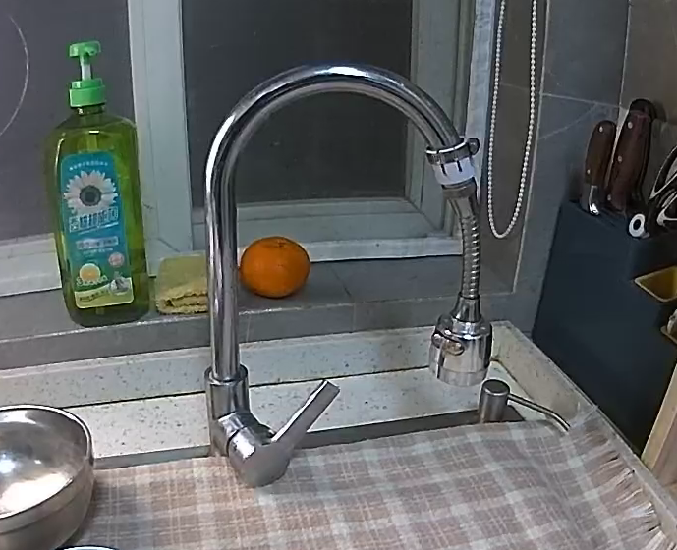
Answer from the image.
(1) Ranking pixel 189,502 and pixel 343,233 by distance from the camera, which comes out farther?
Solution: pixel 343,233
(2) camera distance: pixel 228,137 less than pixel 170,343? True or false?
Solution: true
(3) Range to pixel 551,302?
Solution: 0.679m
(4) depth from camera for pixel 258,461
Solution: 0.431m
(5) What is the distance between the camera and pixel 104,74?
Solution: 0.622m
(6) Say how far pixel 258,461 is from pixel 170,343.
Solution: 0.219m
